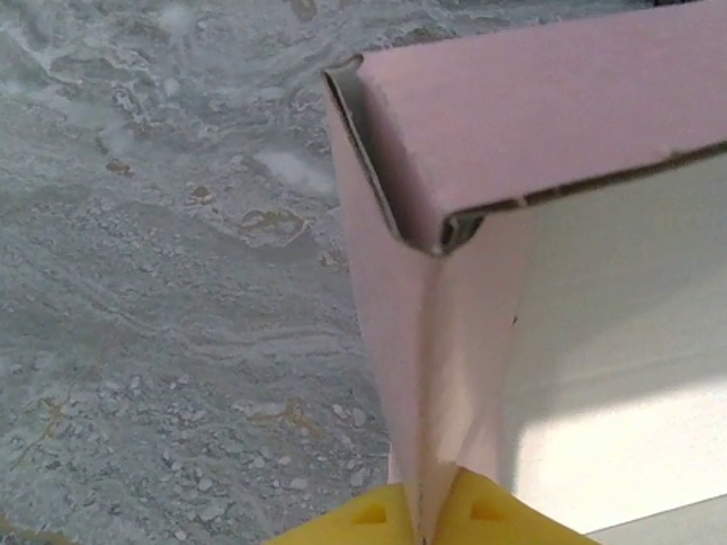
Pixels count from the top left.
Operator: Find the distance between the spot at (672, 411) and the camera.
a. 121 millimeters b. 79 millimeters c. 52 millimeters d. 34 millimeters
Robot: a.
Operator: the camera and the spot at (119, 472) less than 90 millimeters apart?
a. No b. Yes
Robot: a.
Operator: Is the spot at (525, 406) less than 70 millimeters away from where the picture was taken?
a. Yes b. No
Robot: b.
Operator: Estimate how far from the lens the spot at (237, 329) is.
a. 190 millimeters b. 116 millimeters c. 71 millimeters d. 310 millimeters
Robot: a.
Operator: More than 200 millimeters between the camera and the spot at (339, 33)?
a. Yes b. No
Robot: a.
